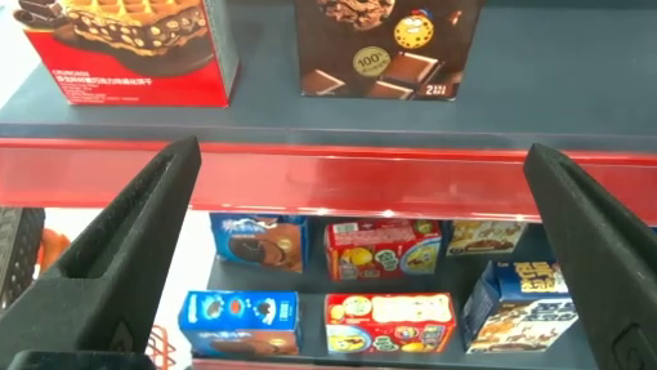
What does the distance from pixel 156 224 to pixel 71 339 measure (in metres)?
0.033

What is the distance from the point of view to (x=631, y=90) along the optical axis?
8.31 inches

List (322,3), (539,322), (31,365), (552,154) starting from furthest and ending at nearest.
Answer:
(539,322), (322,3), (552,154), (31,365)

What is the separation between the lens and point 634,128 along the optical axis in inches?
7.69

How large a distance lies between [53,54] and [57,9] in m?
0.026

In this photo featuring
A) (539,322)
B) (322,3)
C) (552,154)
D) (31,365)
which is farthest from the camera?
(539,322)

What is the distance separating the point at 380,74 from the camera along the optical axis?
198 millimetres

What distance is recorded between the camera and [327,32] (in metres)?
0.184

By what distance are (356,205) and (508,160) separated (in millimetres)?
72

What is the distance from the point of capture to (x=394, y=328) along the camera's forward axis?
41.7cm

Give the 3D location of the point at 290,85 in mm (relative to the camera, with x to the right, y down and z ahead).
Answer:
(-19, -51, 218)

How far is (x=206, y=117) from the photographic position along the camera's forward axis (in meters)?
0.204

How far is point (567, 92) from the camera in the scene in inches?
8.32

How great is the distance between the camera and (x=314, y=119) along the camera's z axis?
200 millimetres

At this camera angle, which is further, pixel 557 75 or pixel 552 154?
pixel 557 75

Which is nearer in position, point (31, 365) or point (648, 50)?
point (31, 365)

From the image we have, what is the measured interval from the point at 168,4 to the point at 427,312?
35.7 centimetres

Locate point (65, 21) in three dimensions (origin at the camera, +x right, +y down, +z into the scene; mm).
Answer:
(-111, -69, 176)

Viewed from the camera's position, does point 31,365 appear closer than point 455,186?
Yes

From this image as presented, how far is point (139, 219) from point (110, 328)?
0.024 m

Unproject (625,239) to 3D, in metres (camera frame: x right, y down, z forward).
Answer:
(0.064, 0.012, 0.091)

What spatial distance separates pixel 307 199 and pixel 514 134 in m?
0.100

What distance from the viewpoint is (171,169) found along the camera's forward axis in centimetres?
10.8
